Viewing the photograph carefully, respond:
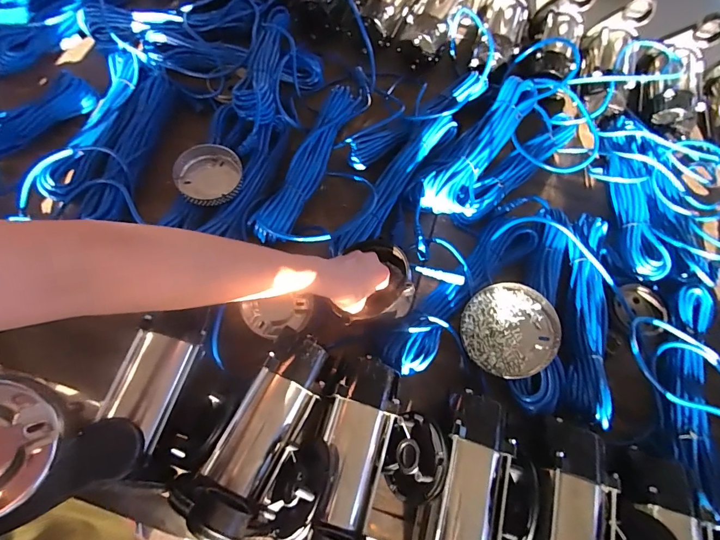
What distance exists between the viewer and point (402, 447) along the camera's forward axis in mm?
516

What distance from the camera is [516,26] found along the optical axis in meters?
0.937

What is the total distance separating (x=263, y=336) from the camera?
0.595 m

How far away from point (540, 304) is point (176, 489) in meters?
0.533

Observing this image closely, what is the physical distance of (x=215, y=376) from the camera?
0.561m

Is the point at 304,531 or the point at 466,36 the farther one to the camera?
the point at 466,36

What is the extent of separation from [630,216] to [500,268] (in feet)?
0.930

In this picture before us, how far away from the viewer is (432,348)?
564 mm

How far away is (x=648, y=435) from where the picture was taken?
56.8 cm

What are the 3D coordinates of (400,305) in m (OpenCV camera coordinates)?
(0.055, 0.049, 0.541)

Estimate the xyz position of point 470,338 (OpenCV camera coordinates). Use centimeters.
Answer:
(16.6, 10.3, 58.6)

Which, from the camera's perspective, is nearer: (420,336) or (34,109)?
(420,336)

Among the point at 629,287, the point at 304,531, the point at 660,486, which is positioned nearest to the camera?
the point at 304,531

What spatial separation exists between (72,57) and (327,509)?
1006 mm

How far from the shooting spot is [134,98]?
75.2 cm

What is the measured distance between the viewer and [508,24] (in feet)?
3.023

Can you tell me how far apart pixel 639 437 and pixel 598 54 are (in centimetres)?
84.8

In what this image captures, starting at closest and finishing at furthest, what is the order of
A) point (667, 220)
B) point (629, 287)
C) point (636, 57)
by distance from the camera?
point (629, 287) → point (667, 220) → point (636, 57)

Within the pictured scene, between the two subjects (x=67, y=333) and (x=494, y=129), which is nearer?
(x=67, y=333)

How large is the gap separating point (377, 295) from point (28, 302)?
434mm

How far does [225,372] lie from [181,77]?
0.581 m

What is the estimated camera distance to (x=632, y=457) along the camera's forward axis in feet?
1.658

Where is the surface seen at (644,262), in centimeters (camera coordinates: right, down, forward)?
(49.2, -1.3, 67.6)
